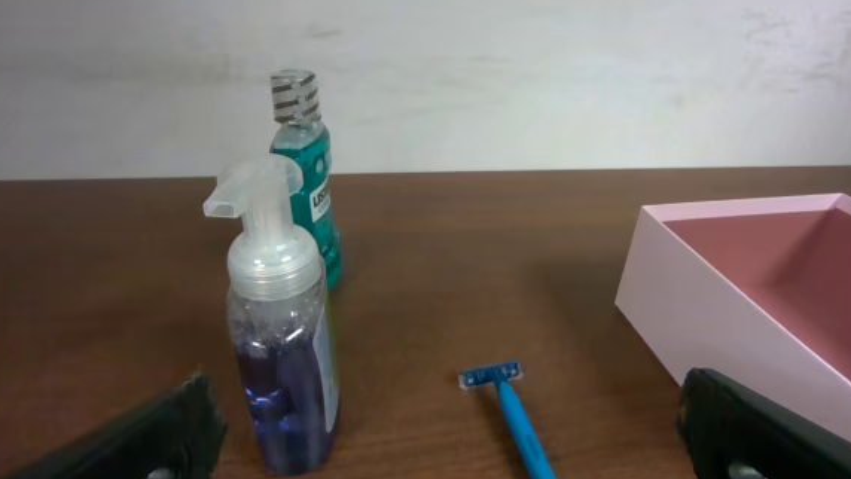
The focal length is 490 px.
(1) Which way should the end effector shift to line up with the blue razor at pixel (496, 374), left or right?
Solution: It's right for the blue razor at pixel (496, 374).
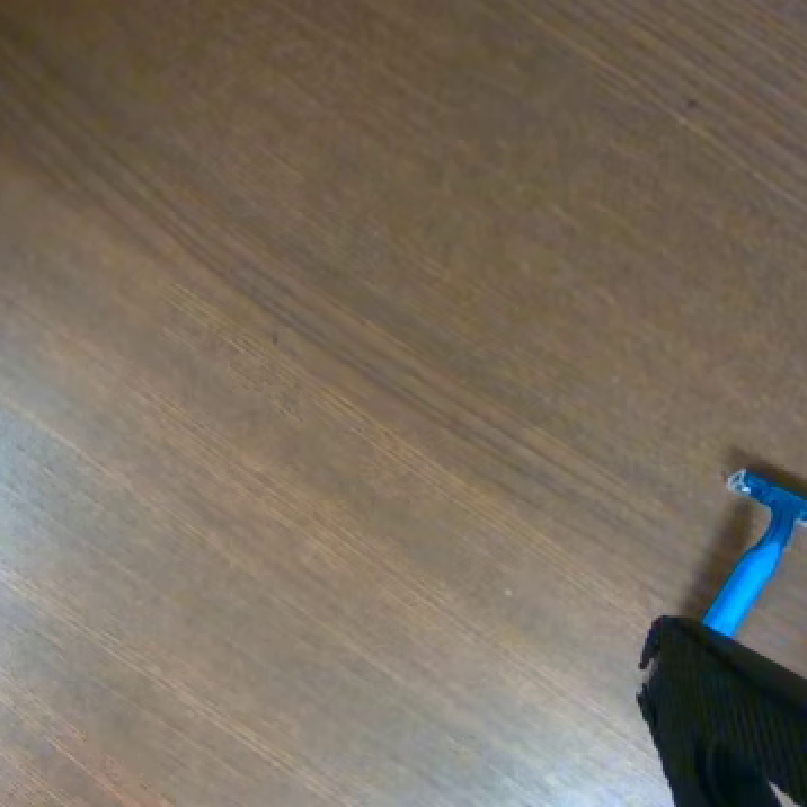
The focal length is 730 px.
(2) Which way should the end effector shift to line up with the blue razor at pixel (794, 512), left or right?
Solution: It's right for the blue razor at pixel (794, 512).
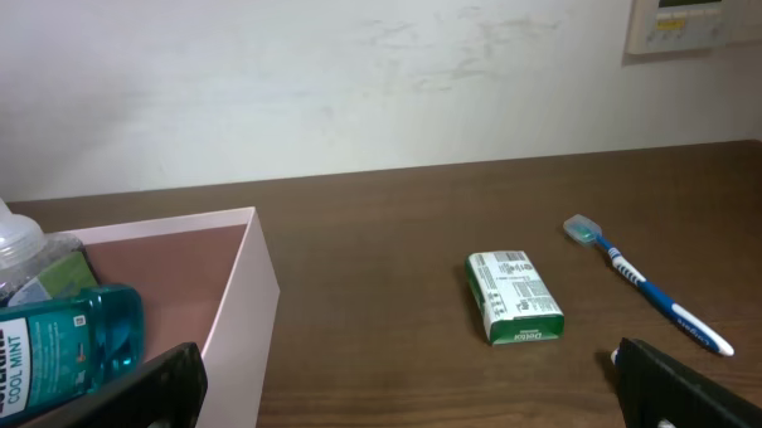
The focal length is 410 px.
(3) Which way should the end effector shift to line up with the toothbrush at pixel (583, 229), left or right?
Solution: It's right for the toothbrush at pixel (583, 229).
